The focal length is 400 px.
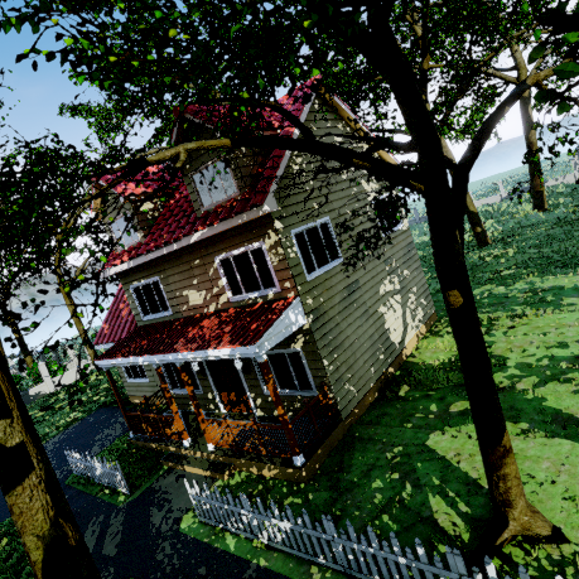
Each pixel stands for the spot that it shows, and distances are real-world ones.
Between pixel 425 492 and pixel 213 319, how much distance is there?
22.0ft

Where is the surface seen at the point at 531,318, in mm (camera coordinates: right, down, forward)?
(8014, 942, 14021)

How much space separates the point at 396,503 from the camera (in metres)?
7.99

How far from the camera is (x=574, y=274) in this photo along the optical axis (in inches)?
656

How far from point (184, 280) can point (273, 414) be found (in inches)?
196

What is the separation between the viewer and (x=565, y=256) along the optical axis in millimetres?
19017

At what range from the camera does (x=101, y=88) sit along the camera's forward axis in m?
3.94

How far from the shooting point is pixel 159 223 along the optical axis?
43.9 feet

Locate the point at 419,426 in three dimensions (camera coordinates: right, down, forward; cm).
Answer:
(311, 332, 1014)

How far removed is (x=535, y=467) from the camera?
7770mm

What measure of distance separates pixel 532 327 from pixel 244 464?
9899 millimetres

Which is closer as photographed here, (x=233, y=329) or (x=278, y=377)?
(x=233, y=329)

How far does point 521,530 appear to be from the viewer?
6.41 meters

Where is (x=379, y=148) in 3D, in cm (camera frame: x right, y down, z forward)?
(146, -235, 670)

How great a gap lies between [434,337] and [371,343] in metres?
3.82

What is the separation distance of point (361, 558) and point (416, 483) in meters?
2.24

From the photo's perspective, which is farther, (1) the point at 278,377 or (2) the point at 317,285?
(1) the point at 278,377

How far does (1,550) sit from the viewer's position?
10.9 m

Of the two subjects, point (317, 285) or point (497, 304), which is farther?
point (497, 304)

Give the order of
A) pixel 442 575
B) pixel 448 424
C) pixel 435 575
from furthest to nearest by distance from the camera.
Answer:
pixel 448 424, pixel 435 575, pixel 442 575

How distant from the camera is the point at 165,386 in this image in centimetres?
1200

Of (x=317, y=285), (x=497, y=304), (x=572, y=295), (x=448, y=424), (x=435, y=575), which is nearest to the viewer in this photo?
(x=435, y=575)

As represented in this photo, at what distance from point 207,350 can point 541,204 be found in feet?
101
